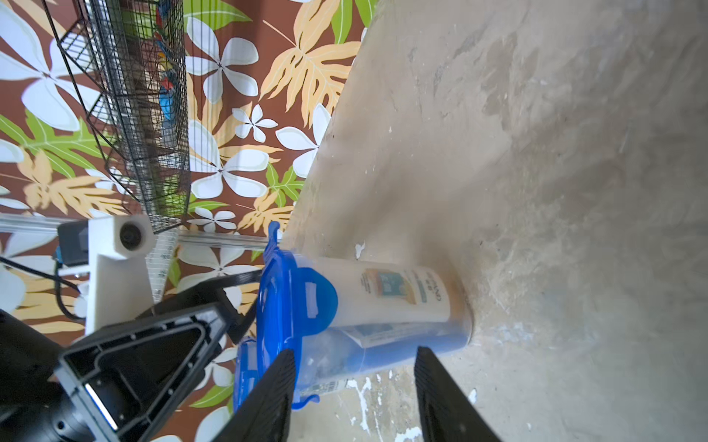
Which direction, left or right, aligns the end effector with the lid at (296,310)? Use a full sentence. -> To center on the lid at (296,310), the arm must translate left.
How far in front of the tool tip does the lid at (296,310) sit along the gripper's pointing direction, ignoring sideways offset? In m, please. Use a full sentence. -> The fingertips would come level with the lid at (296,310) after a forward move of 0.032 m.
